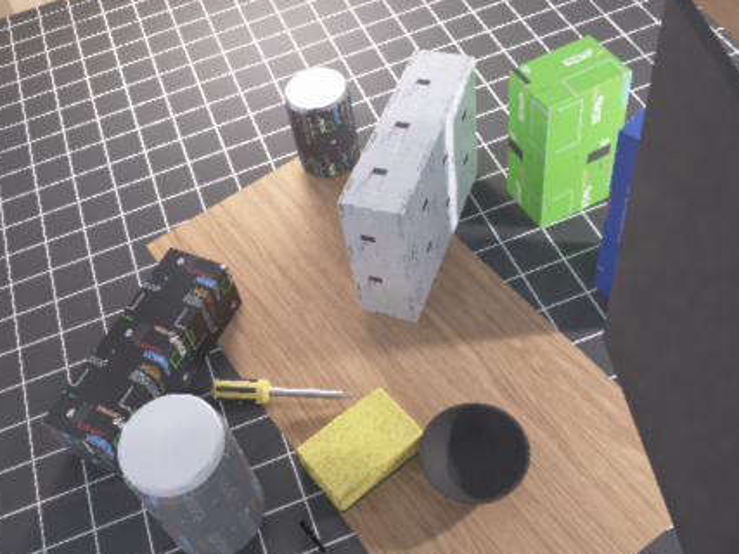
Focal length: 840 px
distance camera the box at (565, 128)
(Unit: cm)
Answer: 81.5 centimetres
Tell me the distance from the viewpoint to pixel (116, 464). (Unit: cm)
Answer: 76.9 centimetres
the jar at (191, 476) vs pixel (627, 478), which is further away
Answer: pixel (627, 478)
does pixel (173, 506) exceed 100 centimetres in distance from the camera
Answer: no
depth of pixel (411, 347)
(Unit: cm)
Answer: 84.5 centimetres
